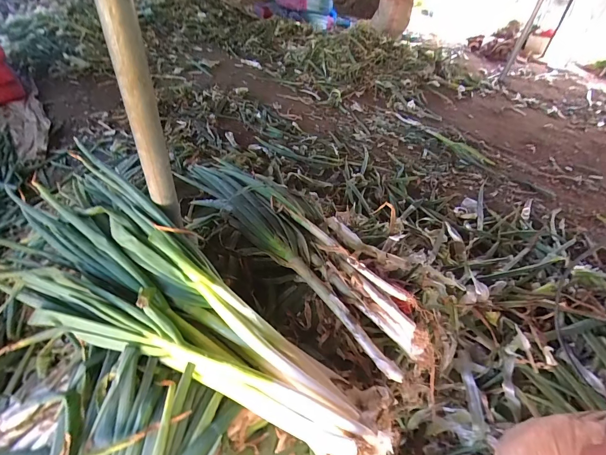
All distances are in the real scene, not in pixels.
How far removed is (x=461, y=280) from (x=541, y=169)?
3.426 ft

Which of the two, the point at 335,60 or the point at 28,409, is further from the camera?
the point at 335,60

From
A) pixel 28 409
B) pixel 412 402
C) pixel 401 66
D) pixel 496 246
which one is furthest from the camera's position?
pixel 401 66

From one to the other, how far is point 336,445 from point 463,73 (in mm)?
2366

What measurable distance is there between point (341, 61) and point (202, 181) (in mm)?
1411

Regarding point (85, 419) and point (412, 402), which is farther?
point (412, 402)

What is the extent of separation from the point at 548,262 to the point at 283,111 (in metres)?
1.560

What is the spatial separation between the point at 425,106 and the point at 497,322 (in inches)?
56.18

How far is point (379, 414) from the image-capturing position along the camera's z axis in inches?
26.94

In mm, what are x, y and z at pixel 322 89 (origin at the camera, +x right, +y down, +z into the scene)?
(125, -892, 2114)

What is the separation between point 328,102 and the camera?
2.074m

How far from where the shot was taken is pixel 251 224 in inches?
38.41

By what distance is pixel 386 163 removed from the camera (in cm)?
182.5

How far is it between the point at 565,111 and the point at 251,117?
197.0 centimetres

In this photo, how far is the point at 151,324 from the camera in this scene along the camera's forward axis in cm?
65.7

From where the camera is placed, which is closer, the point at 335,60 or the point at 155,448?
the point at 155,448

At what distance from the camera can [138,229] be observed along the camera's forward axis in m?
0.760

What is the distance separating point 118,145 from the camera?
1.704 m

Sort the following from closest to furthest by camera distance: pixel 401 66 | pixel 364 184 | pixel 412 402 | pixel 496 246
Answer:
pixel 412 402, pixel 496 246, pixel 364 184, pixel 401 66

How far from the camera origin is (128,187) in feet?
2.614

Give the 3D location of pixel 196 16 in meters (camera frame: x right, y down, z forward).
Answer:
(-0.710, -1.406, 2.179)

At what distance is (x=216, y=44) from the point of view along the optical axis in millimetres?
2294

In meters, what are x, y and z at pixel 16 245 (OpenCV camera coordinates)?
(-0.739, 0.047, 0.841)
